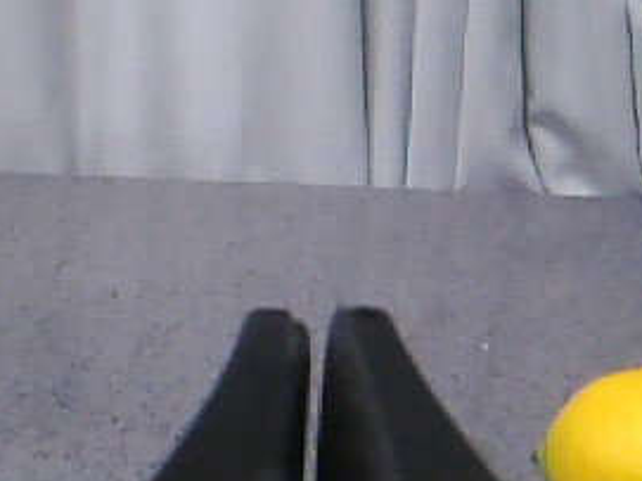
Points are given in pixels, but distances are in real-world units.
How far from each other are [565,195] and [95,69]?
1.056ft

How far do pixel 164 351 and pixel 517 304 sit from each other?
19.5 cm

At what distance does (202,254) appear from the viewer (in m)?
0.684

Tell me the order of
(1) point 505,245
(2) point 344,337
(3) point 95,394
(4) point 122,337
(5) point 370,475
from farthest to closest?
(1) point 505,245 → (4) point 122,337 → (3) point 95,394 → (2) point 344,337 → (5) point 370,475

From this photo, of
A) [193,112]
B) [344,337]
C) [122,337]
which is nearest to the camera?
[344,337]

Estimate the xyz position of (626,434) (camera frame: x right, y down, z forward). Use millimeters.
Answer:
(106, 66, 421)

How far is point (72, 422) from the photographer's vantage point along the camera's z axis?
0.534 metres

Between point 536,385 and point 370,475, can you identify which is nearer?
point 370,475

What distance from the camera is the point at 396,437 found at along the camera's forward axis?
91mm

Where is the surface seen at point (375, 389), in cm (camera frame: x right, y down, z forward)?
(0.4, 1.2, 9.8)

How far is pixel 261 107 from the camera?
762mm

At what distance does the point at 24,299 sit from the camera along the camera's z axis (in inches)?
24.81

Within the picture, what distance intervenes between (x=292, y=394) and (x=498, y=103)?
0.670 meters

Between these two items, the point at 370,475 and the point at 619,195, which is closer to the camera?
the point at 370,475

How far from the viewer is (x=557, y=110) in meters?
0.762

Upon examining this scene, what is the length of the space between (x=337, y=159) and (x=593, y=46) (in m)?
0.182

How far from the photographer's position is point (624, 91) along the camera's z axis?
740 mm

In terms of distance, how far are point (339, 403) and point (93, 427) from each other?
1.468 feet

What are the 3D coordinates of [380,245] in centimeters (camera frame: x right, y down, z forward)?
(3.5, 0.3, 70.7)

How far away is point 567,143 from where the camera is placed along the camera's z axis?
0.776 metres

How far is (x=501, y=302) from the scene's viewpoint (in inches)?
25.71

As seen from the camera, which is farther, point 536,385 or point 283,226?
point 283,226

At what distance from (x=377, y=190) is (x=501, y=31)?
13.4 centimetres
